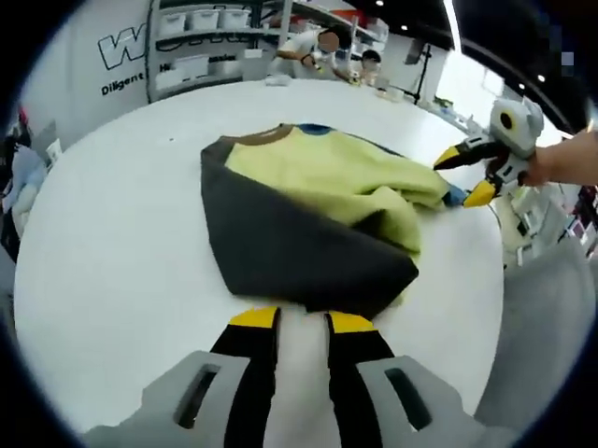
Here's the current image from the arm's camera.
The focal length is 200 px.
Which object, the surface at <142, 202> or the surface at <389, 319>, has more distance to the camera?
Answer:
the surface at <142, 202>
In terms of distance to the camera, which is greater: the surface at <225, 93> or the surface at <334, 254>?
Answer:
the surface at <225, 93>
Tell me how far it is between the surface at <430, 158> and the surface at <140, 301>. Report lengths in centimeters. Roughly is fine.
Answer:
approximately 57 centimeters
Depth of the surface at <140, 301> from the viewer, in centimeters? Roughly is fine.
Answer:
approximately 11 centimeters
Ranking the surface at <430, 158> and the surface at <210, 320> by distance from the camera, which comes out farther?
Answer:
the surface at <430, 158>
How far does the surface at <210, 320> sit from the surface at <334, 254>, in centimeters? Roughly is fine.
Answer:
approximately 10 centimeters
Any idea how far the surface at <142, 202> is from the surface at <389, 319>, in centimeters? Roughly is fine.
Answer:
approximately 29 centimeters
